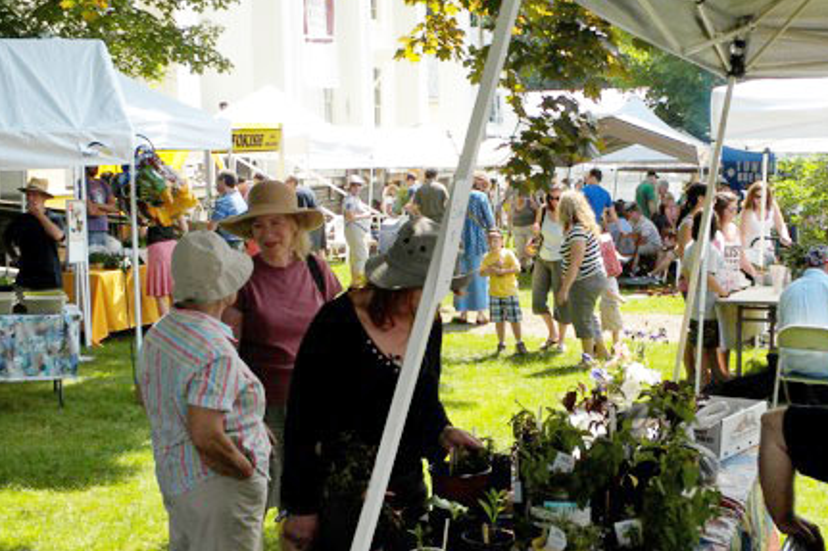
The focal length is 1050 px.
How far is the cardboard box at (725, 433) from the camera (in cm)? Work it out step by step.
Edge pixels: (692, 427), (759, 427)
Real size ~ 26.0 cm
Size in the image = 759 - 692 = 67 px
Depth = focal length * real size / size in the image = 1050 * 26.0 / 67 = 407.5 cm
